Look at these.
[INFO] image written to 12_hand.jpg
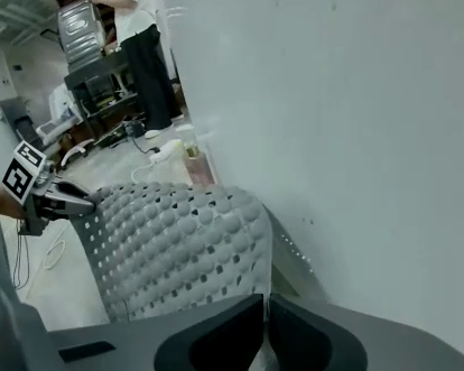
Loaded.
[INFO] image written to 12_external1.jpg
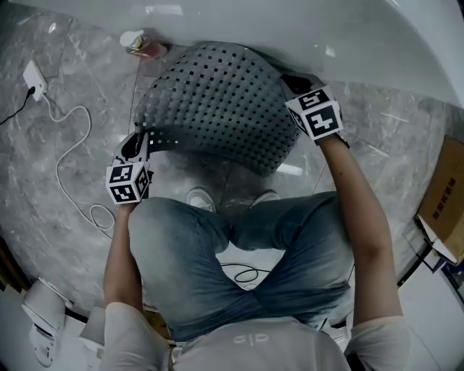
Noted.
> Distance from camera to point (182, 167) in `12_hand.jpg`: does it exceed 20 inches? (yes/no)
Yes.
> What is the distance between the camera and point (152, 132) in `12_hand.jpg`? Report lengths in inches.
About 58.0 inches.
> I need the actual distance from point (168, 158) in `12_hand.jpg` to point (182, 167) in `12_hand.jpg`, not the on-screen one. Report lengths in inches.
They're about 7.0 inches apart.
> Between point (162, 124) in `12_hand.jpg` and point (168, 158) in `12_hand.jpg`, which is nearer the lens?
Point (168, 158) in `12_hand.jpg` is nearer the lens.
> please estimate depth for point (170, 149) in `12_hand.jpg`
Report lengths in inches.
Its depth is about 38.8 inches.
